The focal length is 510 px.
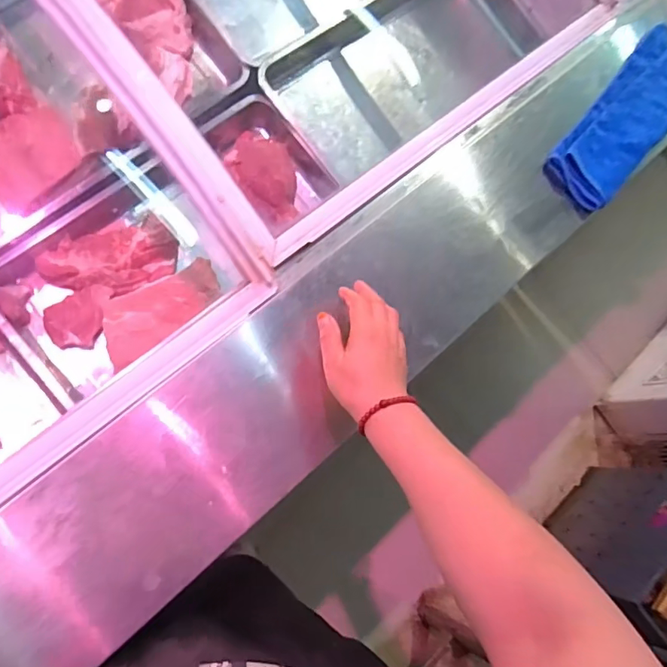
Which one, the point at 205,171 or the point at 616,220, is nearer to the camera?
the point at 205,171

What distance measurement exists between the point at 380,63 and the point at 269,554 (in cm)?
115.2

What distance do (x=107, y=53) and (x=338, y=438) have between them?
51.0 cm

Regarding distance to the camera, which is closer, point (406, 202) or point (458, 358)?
point (406, 202)

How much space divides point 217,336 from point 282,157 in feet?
1.455

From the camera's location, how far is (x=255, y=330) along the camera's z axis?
57.8 centimetres

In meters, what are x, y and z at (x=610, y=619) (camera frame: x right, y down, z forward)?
(0.172, 0.183, 0.336)

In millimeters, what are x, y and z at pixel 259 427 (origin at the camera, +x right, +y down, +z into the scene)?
(-85, 106, 551)

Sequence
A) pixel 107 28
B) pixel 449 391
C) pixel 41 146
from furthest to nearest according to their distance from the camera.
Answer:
pixel 449 391
pixel 41 146
pixel 107 28

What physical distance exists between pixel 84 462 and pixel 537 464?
1482 millimetres

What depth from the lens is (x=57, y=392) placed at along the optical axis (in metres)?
0.675

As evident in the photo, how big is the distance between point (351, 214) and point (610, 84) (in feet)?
1.495

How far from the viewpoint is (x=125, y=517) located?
48.0cm

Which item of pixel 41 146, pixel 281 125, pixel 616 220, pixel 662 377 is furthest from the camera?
pixel 616 220

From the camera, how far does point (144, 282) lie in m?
0.781

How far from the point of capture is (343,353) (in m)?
0.504

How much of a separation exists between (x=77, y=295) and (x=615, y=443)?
1613mm

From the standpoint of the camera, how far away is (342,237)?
2.140 feet

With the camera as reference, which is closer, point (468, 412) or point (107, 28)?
point (107, 28)

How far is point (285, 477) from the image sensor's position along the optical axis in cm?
55.5

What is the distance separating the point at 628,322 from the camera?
1.875 metres

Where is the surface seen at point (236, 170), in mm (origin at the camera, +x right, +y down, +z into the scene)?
(-168, -264, 851)

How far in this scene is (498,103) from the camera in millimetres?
803
